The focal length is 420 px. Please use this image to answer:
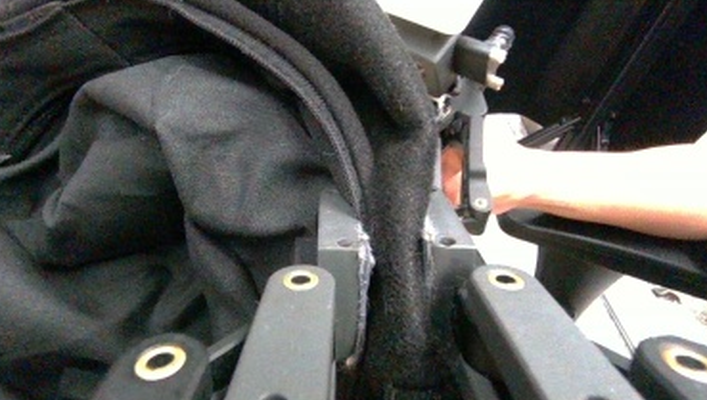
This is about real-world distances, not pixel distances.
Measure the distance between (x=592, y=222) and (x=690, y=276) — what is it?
3.12 inches

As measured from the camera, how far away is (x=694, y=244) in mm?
367

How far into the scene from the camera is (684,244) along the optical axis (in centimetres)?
36.6

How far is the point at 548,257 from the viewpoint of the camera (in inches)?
15.98

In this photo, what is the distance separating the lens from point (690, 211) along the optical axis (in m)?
0.346

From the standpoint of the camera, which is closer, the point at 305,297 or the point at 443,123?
the point at 305,297

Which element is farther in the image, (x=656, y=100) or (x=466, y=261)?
(x=656, y=100)

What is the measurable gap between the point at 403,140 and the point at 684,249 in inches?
15.21

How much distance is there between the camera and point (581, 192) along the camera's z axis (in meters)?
0.341

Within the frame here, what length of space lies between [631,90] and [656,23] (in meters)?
0.189

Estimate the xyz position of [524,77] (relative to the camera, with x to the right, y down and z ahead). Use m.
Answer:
(0.542, -0.391, 1.326)

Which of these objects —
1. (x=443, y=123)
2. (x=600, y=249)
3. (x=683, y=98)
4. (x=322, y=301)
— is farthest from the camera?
(x=683, y=98)

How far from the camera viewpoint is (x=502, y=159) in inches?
12.19

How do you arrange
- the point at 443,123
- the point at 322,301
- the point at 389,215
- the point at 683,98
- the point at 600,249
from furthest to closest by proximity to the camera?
the point at 683,98 → the point at 600,249 → the point at 443,123 → the point at 389,215 → the point at 322,301

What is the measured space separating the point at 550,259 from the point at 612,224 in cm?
6.4

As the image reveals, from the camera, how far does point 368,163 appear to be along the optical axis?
90 mm

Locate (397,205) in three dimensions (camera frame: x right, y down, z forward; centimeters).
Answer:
(0.9, 0.1, 8.7)

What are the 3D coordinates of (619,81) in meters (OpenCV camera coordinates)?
(0.753, -0.337, 1.182)

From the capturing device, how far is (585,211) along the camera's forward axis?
0.349 m

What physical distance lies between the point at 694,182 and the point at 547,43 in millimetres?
1046

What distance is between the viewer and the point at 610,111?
124.2 centimetres

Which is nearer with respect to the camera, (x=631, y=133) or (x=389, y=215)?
(x=389, y=215)

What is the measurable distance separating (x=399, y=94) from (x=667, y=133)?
1.340 meters
